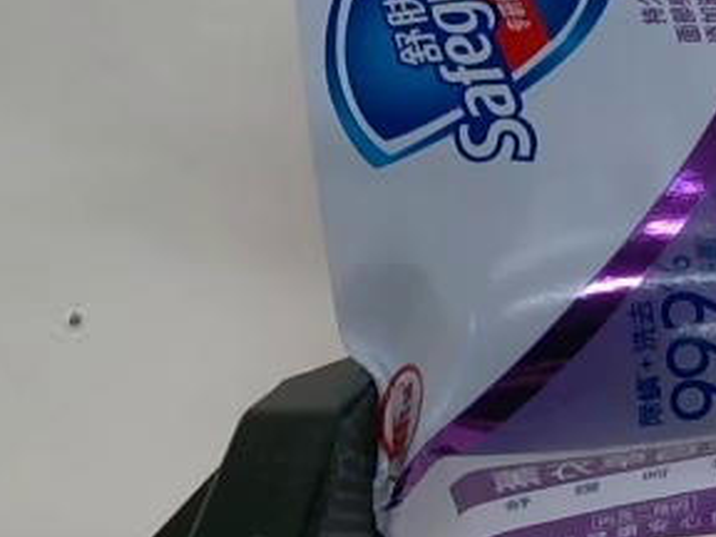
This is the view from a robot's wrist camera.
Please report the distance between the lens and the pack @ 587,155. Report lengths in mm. 84
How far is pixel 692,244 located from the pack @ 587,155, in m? 0.013
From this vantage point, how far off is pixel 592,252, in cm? 7.8
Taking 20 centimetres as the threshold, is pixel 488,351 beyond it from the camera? No.
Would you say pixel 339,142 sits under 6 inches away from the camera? Yes.
